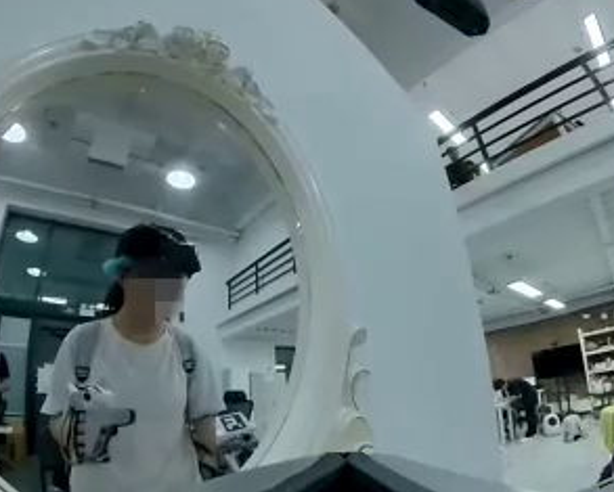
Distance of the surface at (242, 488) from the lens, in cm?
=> 7.0 centimeters
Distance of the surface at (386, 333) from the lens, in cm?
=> 52.6 centimeters
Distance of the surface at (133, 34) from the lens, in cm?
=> 37.7 centimeters
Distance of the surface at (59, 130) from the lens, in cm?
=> 33.5 centimeters
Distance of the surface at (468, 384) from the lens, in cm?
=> 70.8 centimeters
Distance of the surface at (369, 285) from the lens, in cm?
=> 54.0 centimeters
